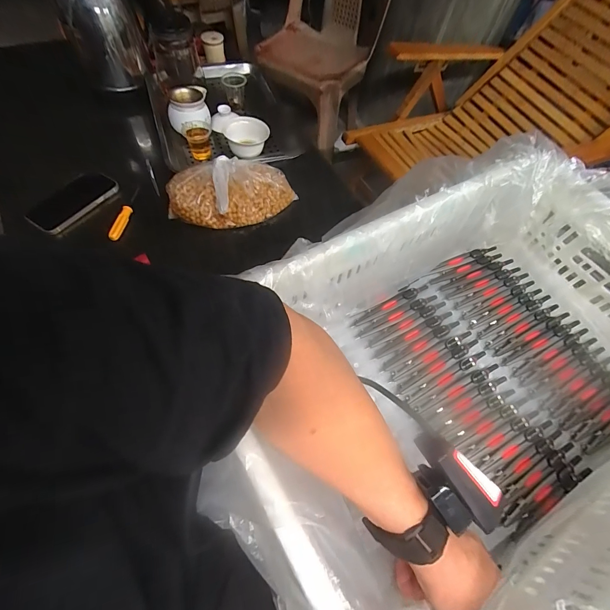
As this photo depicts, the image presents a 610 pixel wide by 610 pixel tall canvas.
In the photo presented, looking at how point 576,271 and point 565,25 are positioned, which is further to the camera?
point 565,25

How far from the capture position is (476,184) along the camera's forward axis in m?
0.37

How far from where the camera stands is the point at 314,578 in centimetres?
18.2

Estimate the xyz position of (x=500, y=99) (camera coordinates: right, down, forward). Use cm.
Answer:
(67.1, -70.6, 111.8)

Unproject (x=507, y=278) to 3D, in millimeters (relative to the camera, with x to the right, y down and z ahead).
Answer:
(293, -39, 473)

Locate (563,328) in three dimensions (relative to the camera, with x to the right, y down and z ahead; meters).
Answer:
(0.347, 0.031, 0.439)

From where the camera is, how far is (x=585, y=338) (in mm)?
444

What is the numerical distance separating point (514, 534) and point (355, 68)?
1276mm

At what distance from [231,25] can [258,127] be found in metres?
1.03

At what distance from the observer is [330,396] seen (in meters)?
0.19

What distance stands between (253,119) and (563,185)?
0.51 meters

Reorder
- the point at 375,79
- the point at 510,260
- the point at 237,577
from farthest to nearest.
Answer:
the point at 375,79 → the point at 510,260 → the point at 237,577

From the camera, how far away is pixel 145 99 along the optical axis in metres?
0.70

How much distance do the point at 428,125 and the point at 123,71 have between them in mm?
944

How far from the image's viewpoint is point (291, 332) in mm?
187

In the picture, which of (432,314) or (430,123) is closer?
(432,314)

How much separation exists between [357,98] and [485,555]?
1626mm

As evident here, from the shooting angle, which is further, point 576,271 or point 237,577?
point 576,271

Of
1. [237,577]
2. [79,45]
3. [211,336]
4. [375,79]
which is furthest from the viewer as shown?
[375,79]

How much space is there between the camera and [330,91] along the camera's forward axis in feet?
3.59

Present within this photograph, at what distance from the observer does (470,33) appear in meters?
1.13

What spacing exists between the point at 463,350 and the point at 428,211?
18.4 centimetres

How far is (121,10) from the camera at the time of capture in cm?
65.0
